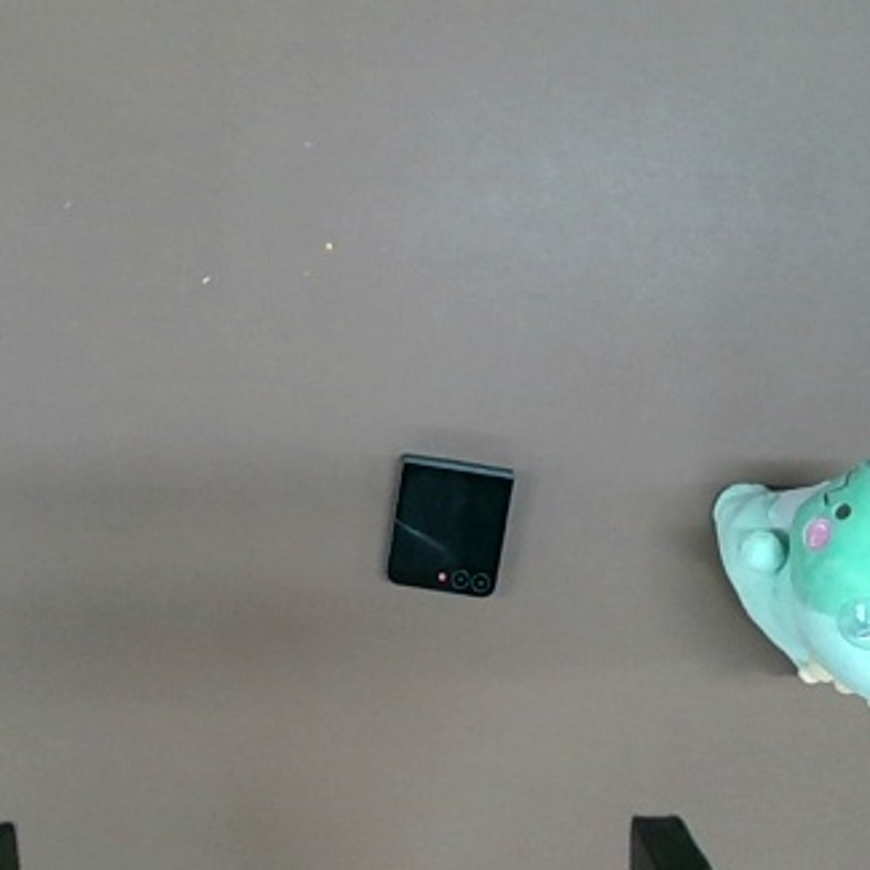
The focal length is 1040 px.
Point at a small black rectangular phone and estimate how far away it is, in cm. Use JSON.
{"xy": [451, 509], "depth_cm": 66.0}
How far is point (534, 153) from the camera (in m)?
0.632
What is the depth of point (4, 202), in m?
0.651
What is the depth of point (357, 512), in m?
0.671
